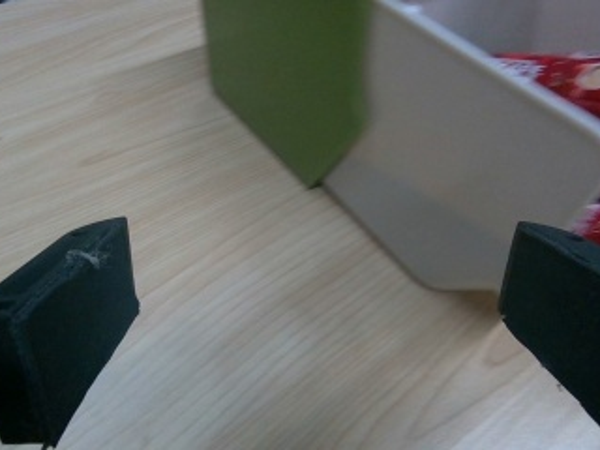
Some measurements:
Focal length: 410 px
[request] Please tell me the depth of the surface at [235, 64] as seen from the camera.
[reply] 24.4 cm
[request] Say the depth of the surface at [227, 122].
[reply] 27.4 cm
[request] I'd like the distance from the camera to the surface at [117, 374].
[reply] 17.0 cm
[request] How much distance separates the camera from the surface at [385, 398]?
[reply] 17.2 cm
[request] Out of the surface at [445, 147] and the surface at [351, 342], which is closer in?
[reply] the surface at [445, 147]
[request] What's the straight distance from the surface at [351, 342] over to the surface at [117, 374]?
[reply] 10.3 cm
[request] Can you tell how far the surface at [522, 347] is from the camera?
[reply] 18.9 cm
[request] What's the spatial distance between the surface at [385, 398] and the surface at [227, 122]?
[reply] 19.4 cm
